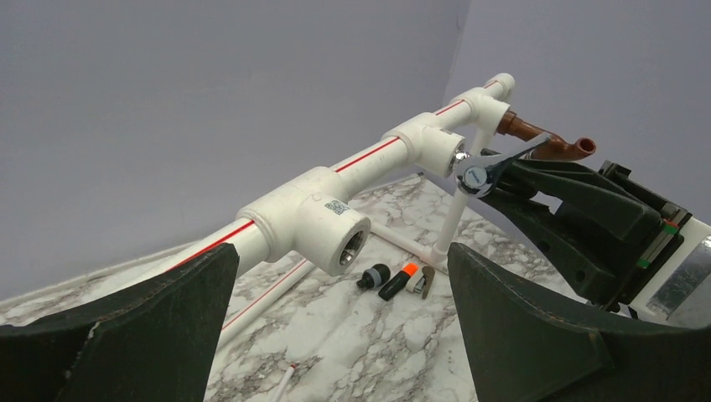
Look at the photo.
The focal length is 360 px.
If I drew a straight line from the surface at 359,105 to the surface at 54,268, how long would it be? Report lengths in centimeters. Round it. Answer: 62
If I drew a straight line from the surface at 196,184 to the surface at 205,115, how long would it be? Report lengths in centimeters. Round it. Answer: 13
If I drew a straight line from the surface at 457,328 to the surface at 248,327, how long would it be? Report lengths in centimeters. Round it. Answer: 35
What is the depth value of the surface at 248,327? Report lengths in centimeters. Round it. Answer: 57
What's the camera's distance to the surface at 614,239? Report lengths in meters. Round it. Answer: 0.22
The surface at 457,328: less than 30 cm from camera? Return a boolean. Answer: False
